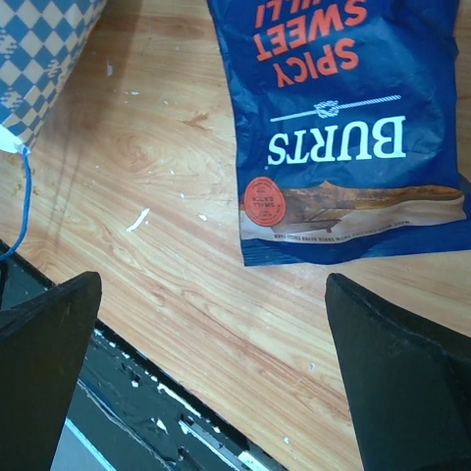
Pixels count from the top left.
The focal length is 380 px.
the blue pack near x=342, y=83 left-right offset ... 5.9 cm right
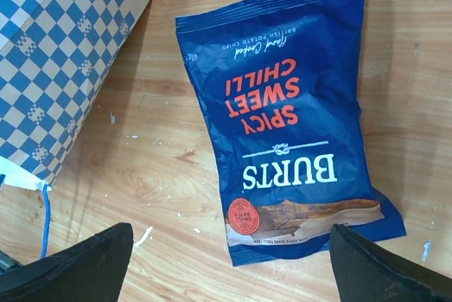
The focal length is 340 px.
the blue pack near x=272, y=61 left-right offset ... 2.6 cm right
